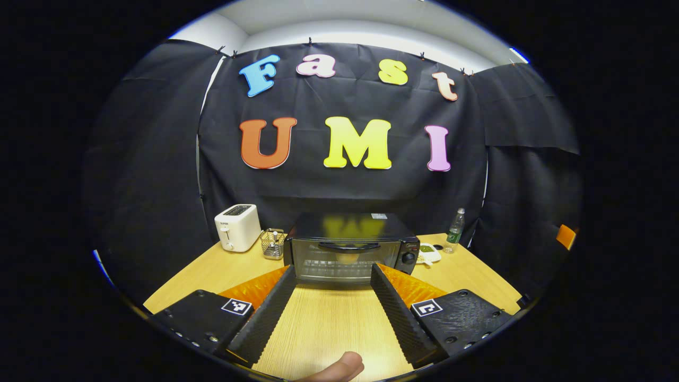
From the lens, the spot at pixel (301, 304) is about 331 mm away.
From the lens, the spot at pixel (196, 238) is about 665 mm away.
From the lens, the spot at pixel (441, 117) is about 741 mm away.
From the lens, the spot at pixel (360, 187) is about 793 mm away.
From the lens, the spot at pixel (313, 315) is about 297 mm away.
